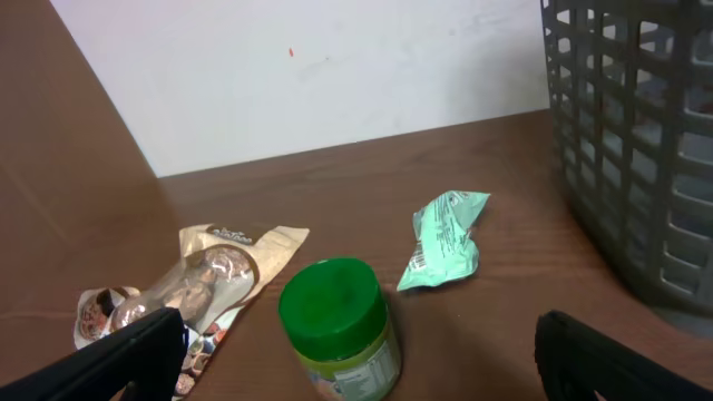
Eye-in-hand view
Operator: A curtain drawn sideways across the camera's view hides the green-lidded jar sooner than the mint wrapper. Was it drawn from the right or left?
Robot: Left.
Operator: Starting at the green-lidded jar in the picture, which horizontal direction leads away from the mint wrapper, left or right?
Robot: Left.
